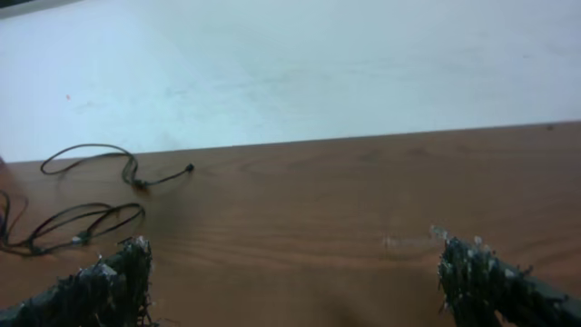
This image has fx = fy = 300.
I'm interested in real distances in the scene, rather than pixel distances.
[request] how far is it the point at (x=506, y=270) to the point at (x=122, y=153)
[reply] I get 85.5 centimeters.
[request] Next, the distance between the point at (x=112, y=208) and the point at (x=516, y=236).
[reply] Looks like 62.6 centimeters.
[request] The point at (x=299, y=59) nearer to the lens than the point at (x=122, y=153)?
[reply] Yes
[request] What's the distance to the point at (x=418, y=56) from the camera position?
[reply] Looks like 53.1 centimeters.
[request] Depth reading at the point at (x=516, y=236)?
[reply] I'd estimate 33.9 centimeters.
